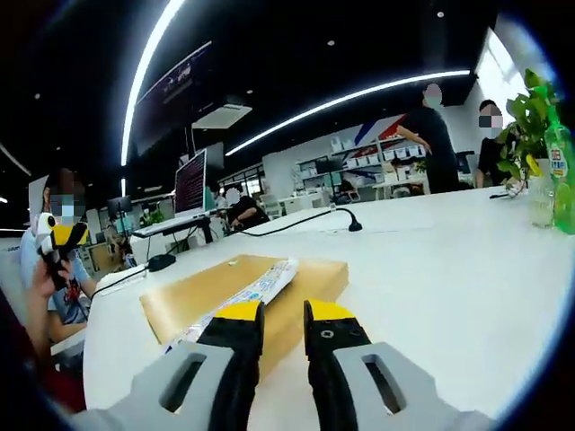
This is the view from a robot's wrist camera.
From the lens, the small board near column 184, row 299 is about 194 millimeters away.
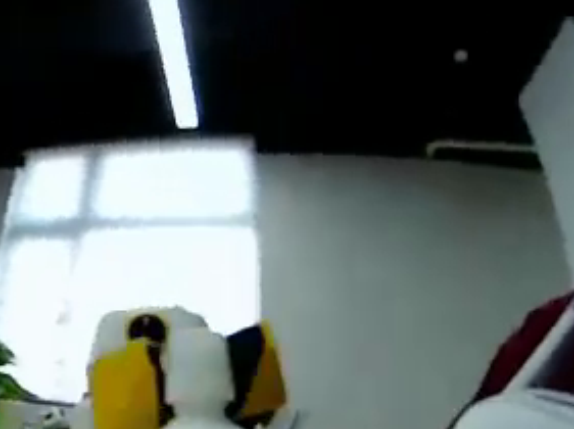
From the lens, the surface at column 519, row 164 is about 3079 millimeters away.
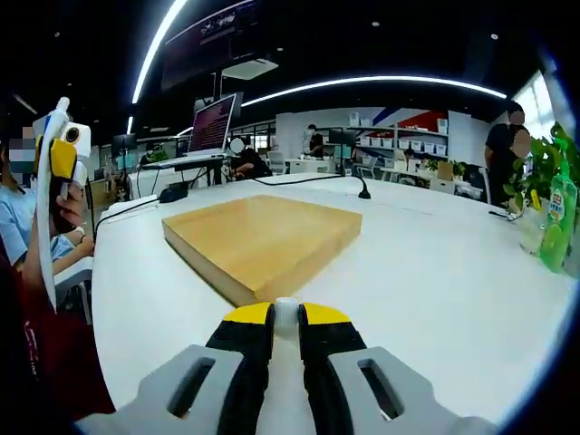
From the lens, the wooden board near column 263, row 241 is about 186 millimeters away.
